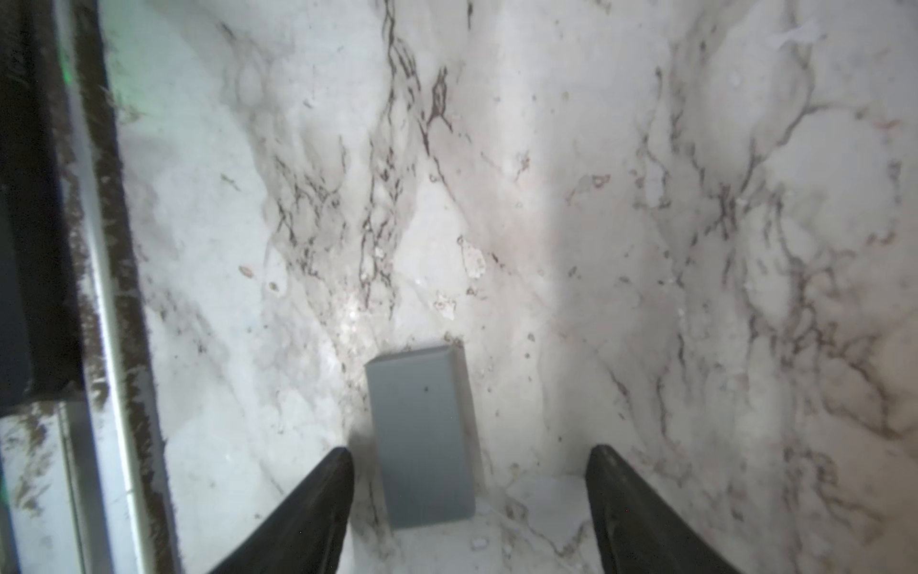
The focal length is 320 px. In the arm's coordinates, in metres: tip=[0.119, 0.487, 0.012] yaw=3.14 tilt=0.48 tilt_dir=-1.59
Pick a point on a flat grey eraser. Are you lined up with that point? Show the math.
Flat grey eraser: at (422, 436)
Going straight down, the gripper lands at: (462, 468)
Offset right in the picture ≈ -0.011 m
Offset up in the picture ≈ 0.011 m
Picture right, in the arm's axes = (cos(yaw), sin(yaw)) = (cos(3.14), sin(3.14)) = (-1.000, 0.002)
Picture up, in the arm's axes = (-sin(yaw), cos(yaw)) = (-0.002, -1.000)
Move = offset right · picture right + offset up · picture up = -0.011 · (-1.000, 0.002) + 0.011 · (-0.002, -1.000) = (0.011, -0.011) m
Goal = tip + move = (0.119, 0.487) + (0.011, -0.011) = (0.130, 0.476) m
Length of the move = √(0.011² + (-0.011)²) = 0.016 m
Lined up (within 0.02 m)? 0.016 < 0.02, so yes
